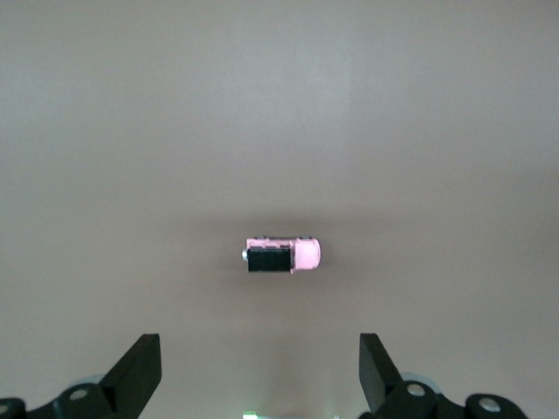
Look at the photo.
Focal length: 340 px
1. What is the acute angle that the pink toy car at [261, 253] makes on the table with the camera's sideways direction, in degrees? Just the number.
0
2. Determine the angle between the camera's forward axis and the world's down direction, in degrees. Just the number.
12
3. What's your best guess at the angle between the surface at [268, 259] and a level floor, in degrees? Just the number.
1
